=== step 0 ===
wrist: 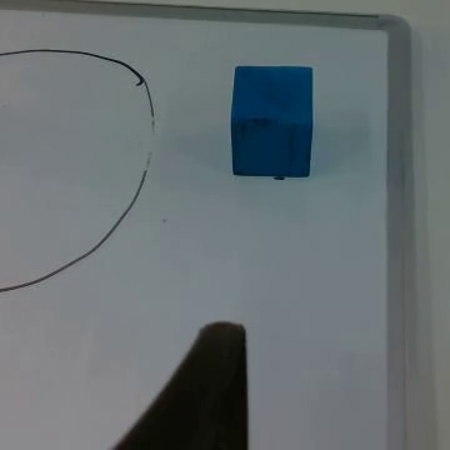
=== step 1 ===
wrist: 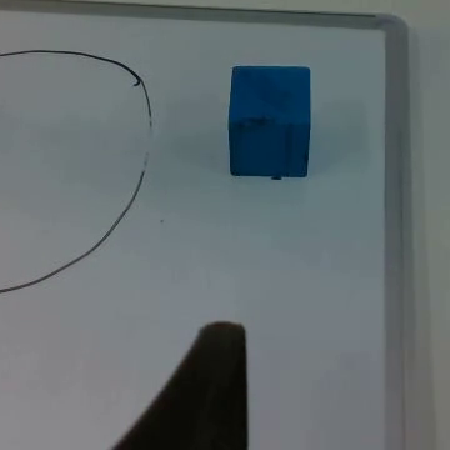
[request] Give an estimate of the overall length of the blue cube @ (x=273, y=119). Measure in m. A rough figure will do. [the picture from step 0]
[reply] 0.07 m
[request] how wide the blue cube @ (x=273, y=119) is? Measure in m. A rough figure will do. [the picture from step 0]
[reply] 0.05 m
